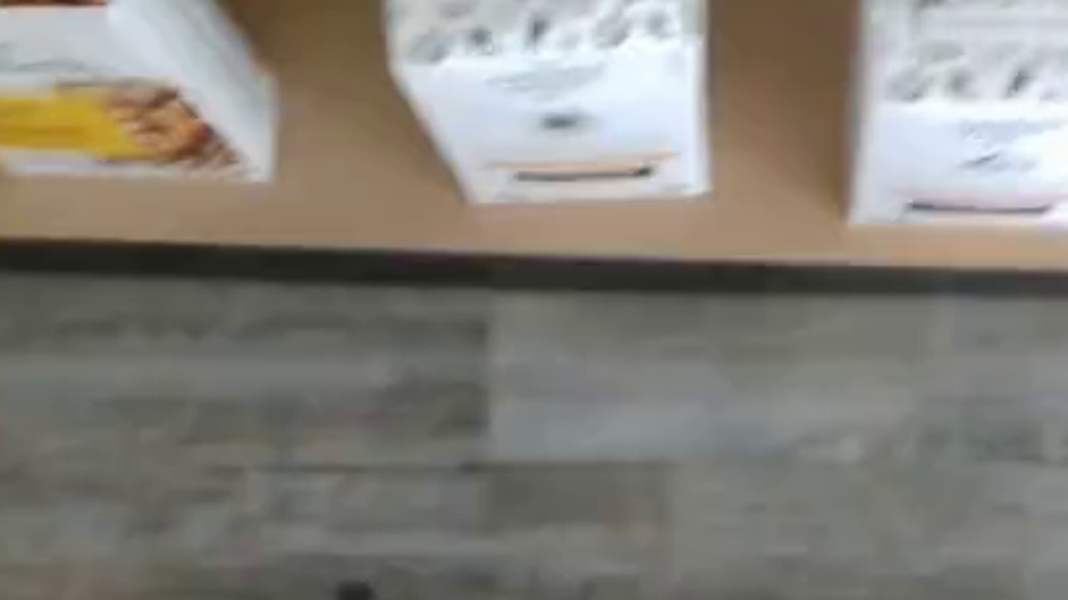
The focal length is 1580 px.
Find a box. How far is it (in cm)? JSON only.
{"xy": [545, 35], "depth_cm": 63.4}
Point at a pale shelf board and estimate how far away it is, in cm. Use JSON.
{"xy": [364, 185], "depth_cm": 81.6}
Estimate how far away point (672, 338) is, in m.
0.88
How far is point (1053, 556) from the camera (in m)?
0.85
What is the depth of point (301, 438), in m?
0.87
